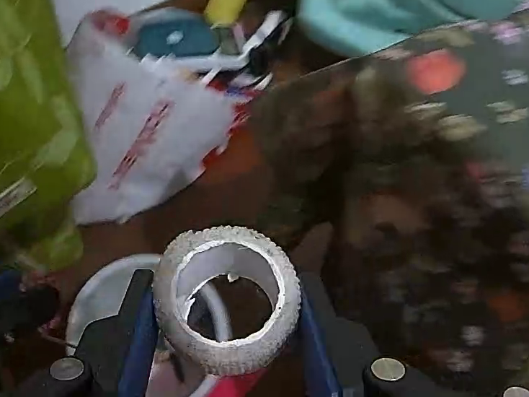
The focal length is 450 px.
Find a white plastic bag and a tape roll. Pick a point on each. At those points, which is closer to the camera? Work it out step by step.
White plastic bag: at (151, 117), depth ≈ 59.5 cm
Tape roll: at (195, 257), depth ≈ 11.3 cm
Depths: 11.3 < 59.5
Closer: tape roll
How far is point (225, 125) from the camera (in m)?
0.688
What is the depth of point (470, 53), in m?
0.196
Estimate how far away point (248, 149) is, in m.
0.748
